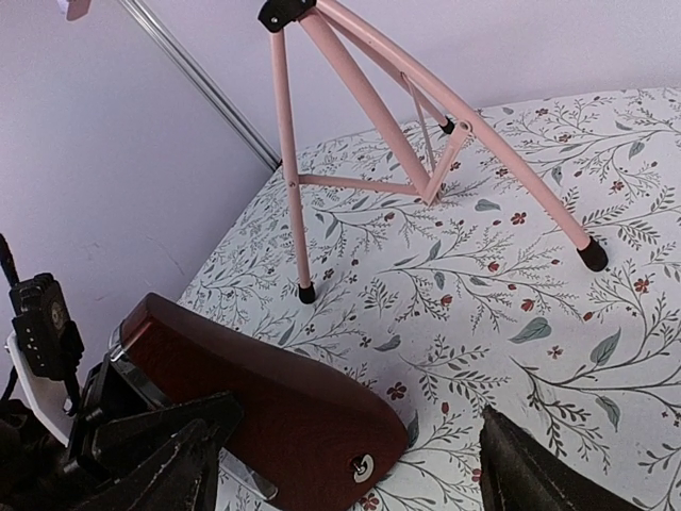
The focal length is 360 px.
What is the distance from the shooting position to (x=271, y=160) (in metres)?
0.904

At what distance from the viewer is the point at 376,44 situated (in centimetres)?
22.6

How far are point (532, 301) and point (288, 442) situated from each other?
0.694ft

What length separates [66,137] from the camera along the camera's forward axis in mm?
567

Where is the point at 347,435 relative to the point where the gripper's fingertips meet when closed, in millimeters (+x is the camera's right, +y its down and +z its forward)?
(2, 64, 118)

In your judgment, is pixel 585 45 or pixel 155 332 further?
pixel 585 45

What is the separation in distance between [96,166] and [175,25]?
0.363 meters

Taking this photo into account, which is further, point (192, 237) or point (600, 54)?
point (192, 237)

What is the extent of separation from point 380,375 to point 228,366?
0.546 feet

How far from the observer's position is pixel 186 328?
0.177 metres

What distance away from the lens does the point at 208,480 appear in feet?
0.281

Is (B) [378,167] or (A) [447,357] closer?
(A) [447,357]

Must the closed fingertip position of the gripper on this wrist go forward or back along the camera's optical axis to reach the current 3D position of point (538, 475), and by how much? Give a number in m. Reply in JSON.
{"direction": "back", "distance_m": 0.034}

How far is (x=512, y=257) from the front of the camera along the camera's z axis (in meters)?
0.304

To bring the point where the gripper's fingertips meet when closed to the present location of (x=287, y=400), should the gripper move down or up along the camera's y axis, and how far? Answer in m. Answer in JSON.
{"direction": "down", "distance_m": 0.031}

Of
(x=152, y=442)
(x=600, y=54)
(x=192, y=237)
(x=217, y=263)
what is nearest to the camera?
(x=152, y=442)

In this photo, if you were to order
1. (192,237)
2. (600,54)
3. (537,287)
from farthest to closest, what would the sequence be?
(192,237) > (600,54) > (537,287)

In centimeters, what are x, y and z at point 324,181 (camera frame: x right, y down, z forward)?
(-1.8, -7.1, 35.7)

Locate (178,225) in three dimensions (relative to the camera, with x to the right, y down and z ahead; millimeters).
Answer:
(-369, -63, 762)

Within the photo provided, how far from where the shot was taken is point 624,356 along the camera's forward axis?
0.622 ft

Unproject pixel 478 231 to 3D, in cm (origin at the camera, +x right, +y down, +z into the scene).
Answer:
(13.8, -2.2, 34.9)

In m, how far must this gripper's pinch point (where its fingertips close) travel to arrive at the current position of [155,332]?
0.119

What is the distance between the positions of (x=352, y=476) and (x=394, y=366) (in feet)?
0.363

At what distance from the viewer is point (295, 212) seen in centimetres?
35.8

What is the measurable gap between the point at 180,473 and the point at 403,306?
0.963 ft

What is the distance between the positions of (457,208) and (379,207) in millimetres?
122

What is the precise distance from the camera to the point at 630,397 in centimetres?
17.0
